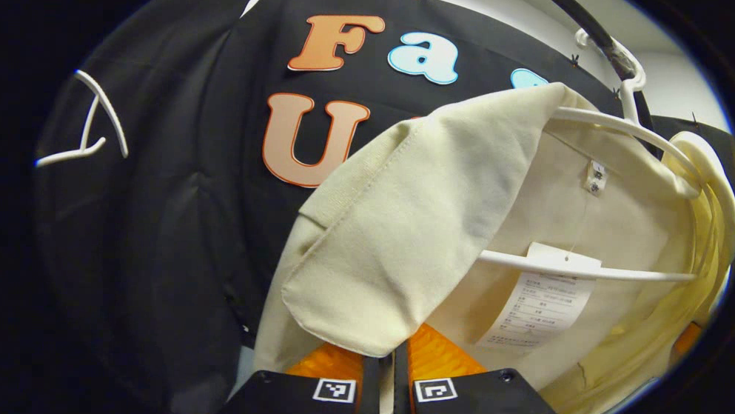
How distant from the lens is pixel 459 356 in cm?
8.1

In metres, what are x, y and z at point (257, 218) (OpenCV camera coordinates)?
(-0.401, 0.047, 0.792)

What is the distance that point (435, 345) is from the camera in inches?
3.60

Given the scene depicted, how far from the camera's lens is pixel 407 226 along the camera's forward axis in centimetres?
8.3

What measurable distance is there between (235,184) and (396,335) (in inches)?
34.46

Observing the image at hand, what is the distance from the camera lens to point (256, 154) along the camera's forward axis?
2.390 ft

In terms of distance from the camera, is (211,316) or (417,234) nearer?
(417,234)

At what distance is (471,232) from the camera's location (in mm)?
87

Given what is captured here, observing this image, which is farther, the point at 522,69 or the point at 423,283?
the point at 522,69

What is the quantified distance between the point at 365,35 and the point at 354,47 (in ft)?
0.243

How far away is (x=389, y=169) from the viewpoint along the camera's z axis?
0.086 m

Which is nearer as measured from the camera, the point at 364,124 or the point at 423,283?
the point at 423,283

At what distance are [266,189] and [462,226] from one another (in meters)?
0.771

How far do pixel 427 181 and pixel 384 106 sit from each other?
65.4 centimetres

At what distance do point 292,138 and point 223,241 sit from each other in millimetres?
533

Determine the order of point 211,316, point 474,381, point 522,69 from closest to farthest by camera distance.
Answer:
point 474,381
point 522,69
point 211,316

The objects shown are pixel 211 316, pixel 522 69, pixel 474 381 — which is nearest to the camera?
pixel 474 381

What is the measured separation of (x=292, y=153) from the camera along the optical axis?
2.302 feet

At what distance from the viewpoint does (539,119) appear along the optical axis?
0.080 m

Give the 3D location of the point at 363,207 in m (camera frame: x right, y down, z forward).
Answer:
(-0.001, 0.000, 0.085)

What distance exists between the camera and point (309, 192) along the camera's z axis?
72.5 cm

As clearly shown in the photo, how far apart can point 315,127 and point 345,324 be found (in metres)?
0.691

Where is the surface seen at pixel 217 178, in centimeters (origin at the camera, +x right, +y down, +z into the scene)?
(-55.4, -12.0, 73.7)
